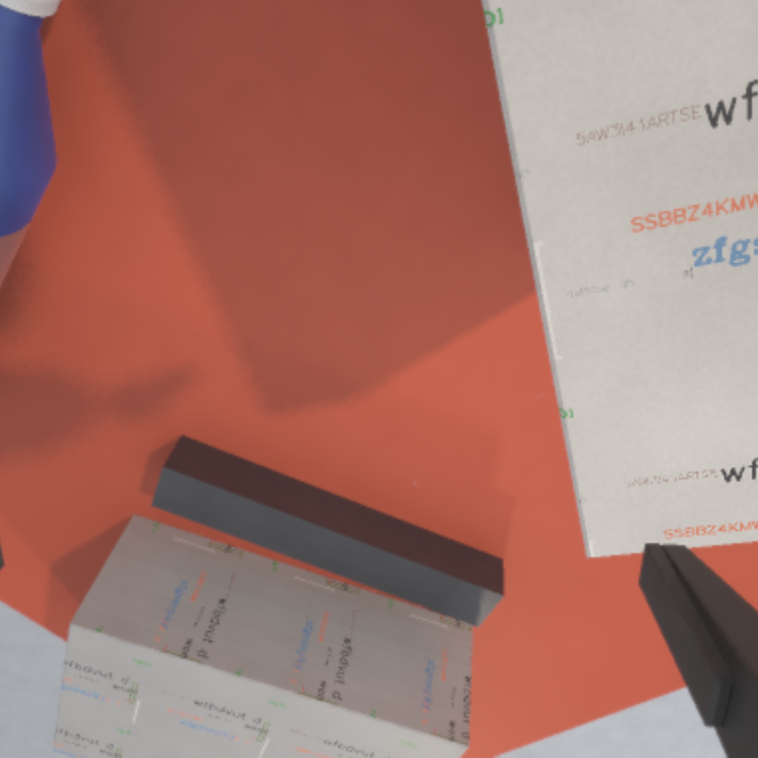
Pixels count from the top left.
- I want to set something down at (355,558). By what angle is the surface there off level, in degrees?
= 0
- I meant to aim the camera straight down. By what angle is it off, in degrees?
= 35
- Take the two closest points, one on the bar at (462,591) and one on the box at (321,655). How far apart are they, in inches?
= 1.0
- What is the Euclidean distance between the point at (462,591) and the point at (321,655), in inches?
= 2.8
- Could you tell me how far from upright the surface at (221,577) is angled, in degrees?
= 0
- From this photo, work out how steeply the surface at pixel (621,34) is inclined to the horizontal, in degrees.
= 0
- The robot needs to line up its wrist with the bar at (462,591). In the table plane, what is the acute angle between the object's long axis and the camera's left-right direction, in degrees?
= 22
